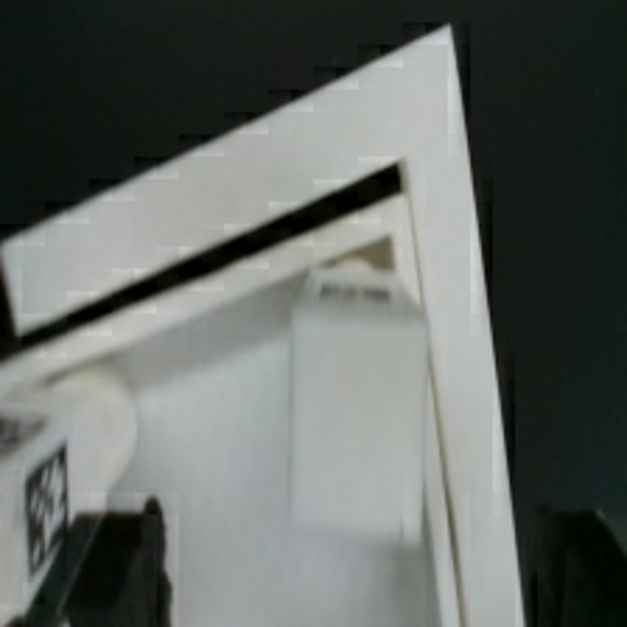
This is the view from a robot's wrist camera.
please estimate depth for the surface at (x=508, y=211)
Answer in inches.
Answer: 7.1
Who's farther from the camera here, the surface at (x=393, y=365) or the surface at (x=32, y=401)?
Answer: surface at (x=32, y=401)
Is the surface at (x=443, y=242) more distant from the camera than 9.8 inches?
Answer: No
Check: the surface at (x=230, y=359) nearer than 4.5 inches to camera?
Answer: No
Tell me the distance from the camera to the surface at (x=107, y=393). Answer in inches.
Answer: 7.0
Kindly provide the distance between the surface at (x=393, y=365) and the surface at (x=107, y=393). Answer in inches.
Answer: 5.1
